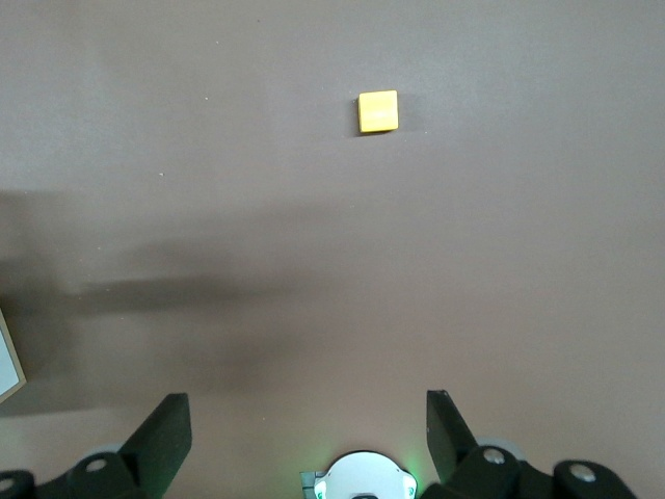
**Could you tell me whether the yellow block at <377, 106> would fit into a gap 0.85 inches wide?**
no

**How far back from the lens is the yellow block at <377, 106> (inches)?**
Looks like 21.7 inches.

